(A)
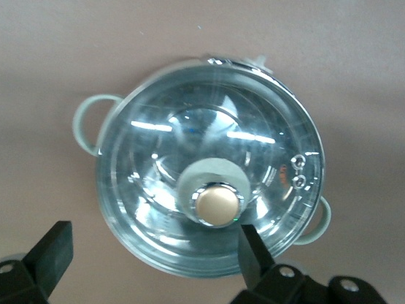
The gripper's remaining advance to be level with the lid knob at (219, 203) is 8.1 centimeters.
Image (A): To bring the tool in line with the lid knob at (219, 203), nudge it right.
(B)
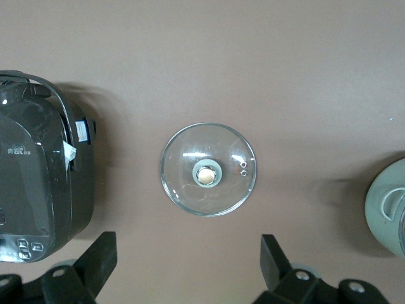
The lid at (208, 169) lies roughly 39.8 centimeters from the fingertips.
